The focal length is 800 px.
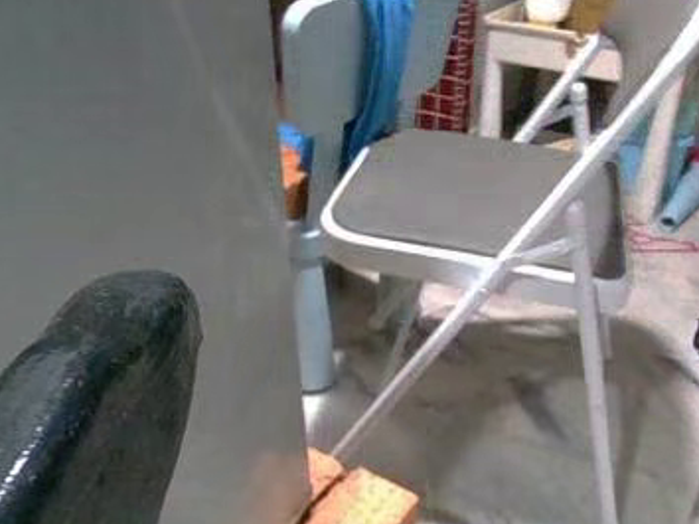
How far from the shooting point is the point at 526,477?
1117 mm

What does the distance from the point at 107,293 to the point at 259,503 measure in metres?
0.677

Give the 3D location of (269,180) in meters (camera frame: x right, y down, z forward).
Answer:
(-0.061, -0.062, 0.620)

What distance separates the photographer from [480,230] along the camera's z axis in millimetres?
906

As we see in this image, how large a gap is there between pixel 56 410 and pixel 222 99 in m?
0.492

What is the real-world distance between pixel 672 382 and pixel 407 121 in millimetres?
609

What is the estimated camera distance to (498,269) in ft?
2.823

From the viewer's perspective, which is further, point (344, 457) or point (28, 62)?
point (344, 457)

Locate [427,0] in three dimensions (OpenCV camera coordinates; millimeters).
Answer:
(110, -365, 1125)

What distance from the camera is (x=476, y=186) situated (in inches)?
39.42

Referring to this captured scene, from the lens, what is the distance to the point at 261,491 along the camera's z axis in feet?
2.372

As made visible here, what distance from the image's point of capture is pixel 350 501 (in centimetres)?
84.8

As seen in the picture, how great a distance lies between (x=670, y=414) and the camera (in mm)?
1222

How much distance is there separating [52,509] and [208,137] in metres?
0.486

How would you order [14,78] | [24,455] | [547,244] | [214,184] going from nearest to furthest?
[24,455] → [14,78] → [214,184] → [547,244]

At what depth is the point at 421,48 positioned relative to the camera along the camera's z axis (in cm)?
116.4

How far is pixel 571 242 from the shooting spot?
0.838m

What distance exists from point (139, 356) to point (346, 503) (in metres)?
0.804

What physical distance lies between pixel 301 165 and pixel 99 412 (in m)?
1.095

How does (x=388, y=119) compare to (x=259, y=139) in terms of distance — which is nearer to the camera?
(x=259, y=139)

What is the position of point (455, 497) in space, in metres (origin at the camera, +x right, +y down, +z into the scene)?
(0.146, 0.324, 1.090)

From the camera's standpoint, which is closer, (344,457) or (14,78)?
(14,78)

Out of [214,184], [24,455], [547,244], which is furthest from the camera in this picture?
[547,244]
